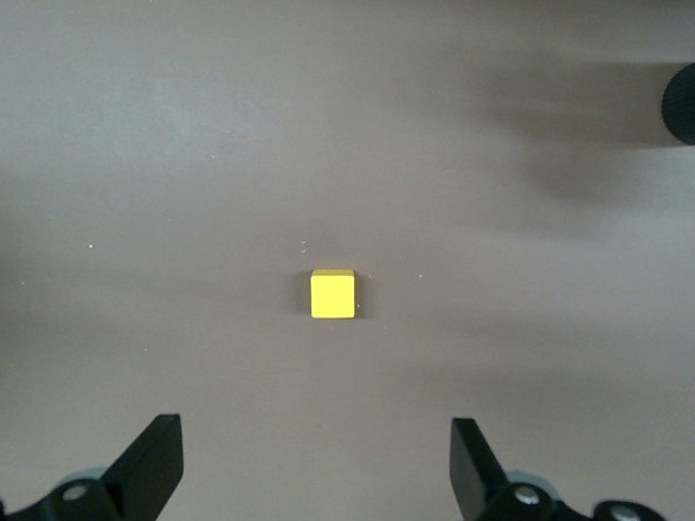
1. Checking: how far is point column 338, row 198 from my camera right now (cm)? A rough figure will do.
56
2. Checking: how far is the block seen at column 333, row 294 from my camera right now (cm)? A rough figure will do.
52
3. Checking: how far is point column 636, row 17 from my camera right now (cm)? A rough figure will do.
52
